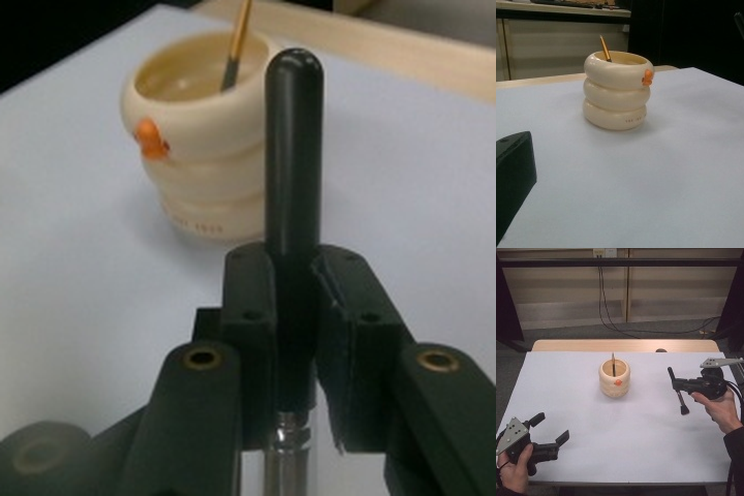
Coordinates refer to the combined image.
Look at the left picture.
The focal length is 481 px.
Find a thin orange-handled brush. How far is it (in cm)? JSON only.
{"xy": [236, 40], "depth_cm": 27.7}
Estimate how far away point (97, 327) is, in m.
0.28
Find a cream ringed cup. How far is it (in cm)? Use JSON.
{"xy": [206, 155], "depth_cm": 25.0}
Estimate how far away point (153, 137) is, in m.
0.25
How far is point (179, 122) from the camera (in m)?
0.24
